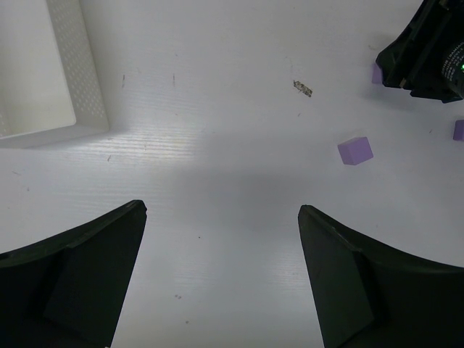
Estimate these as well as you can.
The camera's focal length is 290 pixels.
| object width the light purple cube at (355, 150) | 0.038 metres |
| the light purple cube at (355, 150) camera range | 0.375 metres |
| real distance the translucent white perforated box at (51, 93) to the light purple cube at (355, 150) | 0.399 metres |
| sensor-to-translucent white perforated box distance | 0.357 metres |
